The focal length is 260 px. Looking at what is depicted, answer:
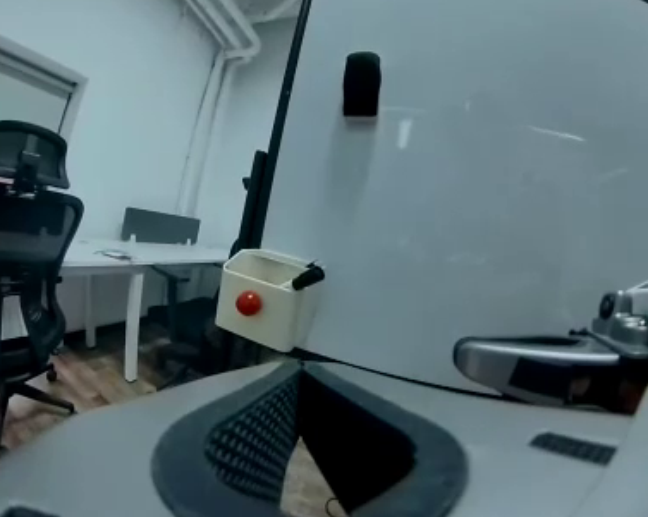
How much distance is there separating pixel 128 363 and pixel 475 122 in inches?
71.64

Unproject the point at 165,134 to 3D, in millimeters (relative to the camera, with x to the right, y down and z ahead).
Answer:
(-1318, -1035, 1795)

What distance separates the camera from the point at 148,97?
151.9 centimetres

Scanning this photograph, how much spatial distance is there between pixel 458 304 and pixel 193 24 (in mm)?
2836

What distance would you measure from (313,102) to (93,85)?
1.832 meters

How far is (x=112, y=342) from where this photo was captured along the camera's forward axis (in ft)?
4.934

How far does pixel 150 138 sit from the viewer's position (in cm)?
165.9

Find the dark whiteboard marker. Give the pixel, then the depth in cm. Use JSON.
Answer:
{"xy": [305, 280], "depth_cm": 29.6}

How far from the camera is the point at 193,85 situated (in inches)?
74.77

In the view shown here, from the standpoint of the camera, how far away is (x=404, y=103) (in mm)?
355

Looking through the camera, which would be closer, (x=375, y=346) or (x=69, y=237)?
(x=375, y=346)

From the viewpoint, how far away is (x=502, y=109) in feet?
1.049

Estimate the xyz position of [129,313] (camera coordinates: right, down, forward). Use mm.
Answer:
(-1057, 325, 1198)

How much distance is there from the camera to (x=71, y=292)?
124.0cm

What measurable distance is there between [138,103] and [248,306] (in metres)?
2.114

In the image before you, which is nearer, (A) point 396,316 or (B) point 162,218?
(A) point 396,316

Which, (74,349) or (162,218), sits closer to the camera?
(74,349)

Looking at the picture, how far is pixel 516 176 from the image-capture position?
0.323 metres
